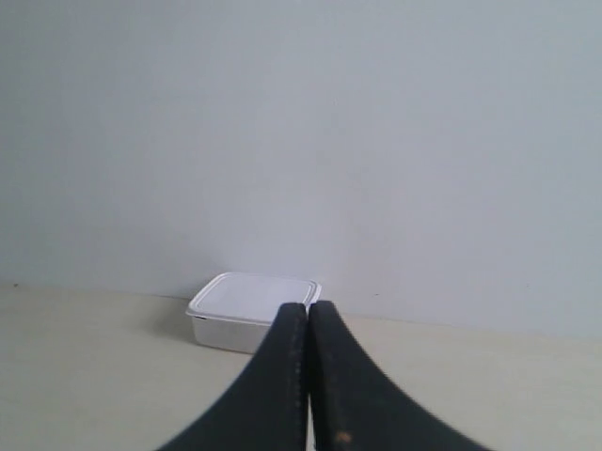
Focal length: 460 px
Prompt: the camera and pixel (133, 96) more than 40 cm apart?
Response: yes

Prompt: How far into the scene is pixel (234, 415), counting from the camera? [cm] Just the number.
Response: 7.0

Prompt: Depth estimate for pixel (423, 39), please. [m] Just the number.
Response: 0.594

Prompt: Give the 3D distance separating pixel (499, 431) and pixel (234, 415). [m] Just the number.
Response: 0.553

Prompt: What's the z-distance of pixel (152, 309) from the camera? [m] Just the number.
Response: 0.824

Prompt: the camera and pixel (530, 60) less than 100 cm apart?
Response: yes

